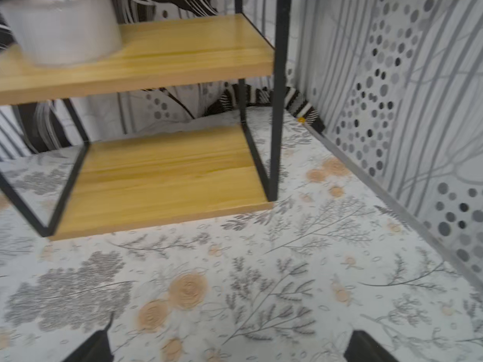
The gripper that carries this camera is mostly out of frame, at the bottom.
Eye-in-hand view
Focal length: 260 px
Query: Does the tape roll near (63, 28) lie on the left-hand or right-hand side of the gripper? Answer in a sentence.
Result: For alignment with the tape roll near (63, 28), the direction of travel is left.
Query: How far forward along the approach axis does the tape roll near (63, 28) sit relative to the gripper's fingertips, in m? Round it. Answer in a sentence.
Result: The tape roll near (63, 28) lies ahead of the gripper tips, along the gripper axis, by 0.20m.
